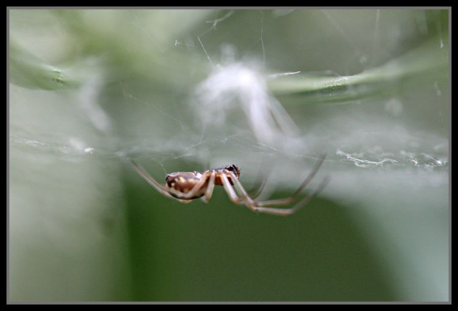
How much distance separates the camera from the spider? (in inches)
=> About 1.7 inches
